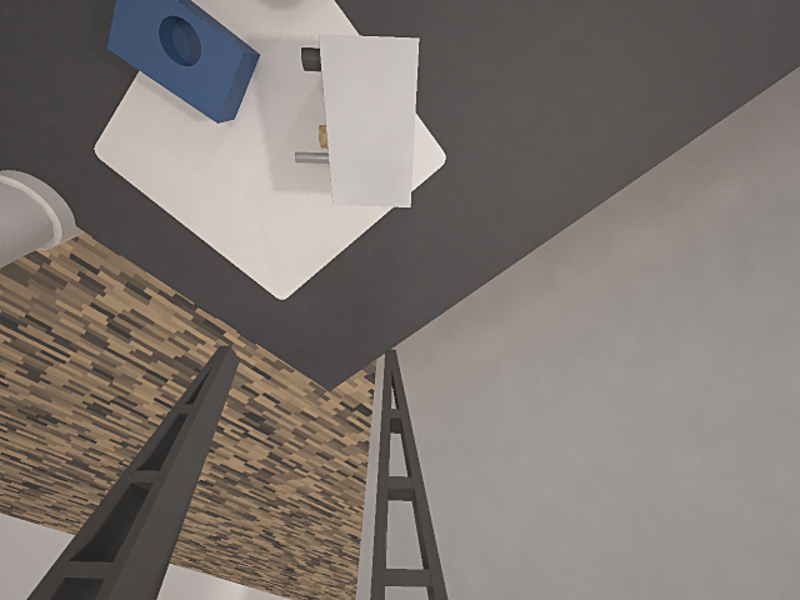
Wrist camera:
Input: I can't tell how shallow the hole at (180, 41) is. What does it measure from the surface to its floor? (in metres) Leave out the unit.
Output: 0.02
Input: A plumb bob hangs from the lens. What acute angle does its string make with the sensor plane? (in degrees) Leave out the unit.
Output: 56
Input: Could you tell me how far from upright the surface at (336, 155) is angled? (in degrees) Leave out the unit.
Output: 90
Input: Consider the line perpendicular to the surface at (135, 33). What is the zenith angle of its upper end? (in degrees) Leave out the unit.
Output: 0
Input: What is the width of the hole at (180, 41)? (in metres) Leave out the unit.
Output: 0.03
